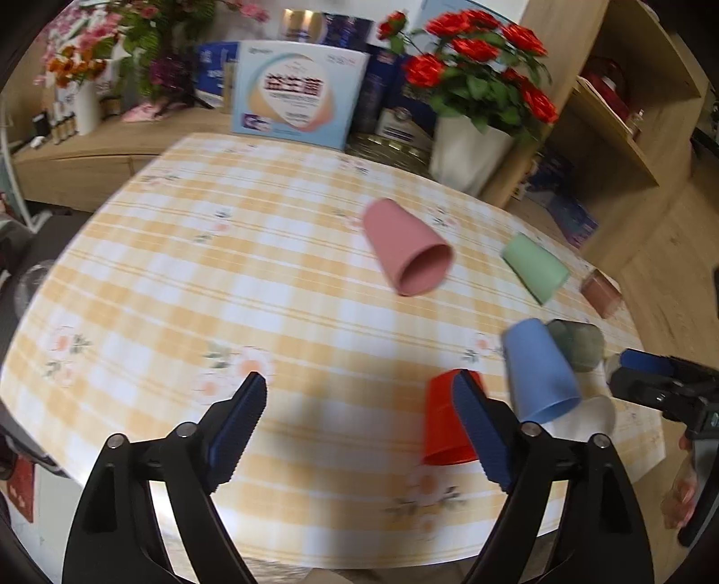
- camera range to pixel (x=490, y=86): 287 mm
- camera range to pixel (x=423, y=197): 452 mm
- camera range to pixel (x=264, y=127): 514 mm
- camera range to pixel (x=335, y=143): 545 mm
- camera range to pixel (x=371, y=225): 301 mm
